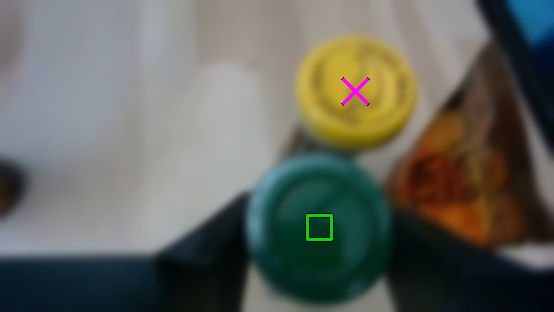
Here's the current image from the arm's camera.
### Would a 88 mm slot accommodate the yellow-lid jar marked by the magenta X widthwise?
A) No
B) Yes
B

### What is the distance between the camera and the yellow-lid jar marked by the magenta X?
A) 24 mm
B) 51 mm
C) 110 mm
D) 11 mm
C

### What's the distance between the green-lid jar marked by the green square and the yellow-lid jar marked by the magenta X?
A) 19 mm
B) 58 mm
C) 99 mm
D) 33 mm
B

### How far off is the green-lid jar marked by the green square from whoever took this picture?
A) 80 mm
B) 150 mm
A

